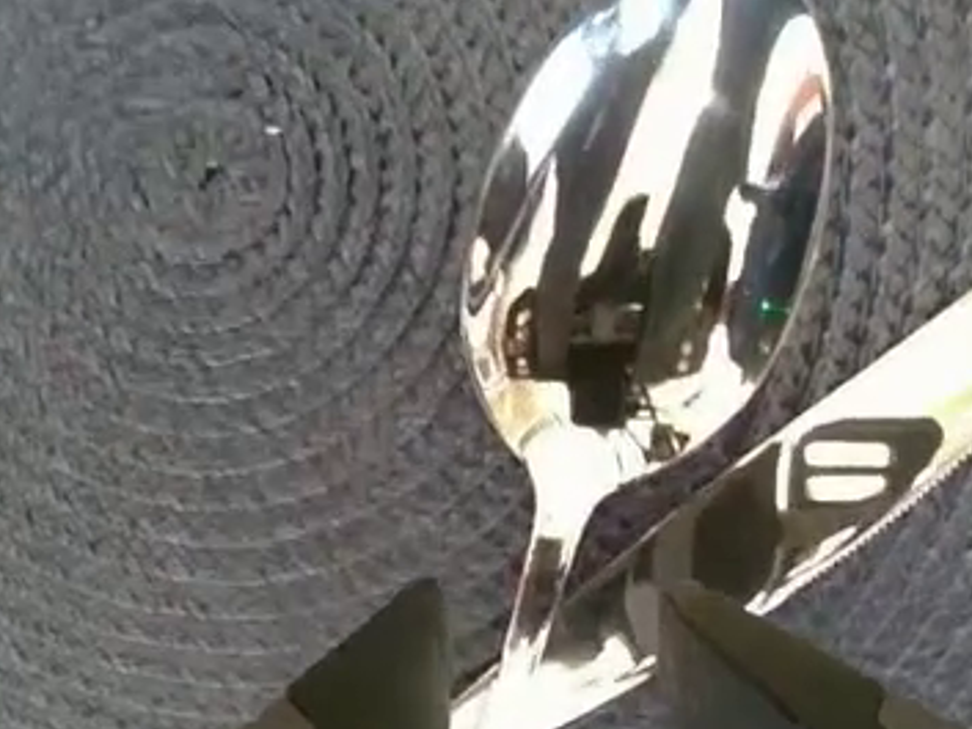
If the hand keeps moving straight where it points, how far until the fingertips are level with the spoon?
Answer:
2.6cm
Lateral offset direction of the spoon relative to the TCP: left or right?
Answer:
Right
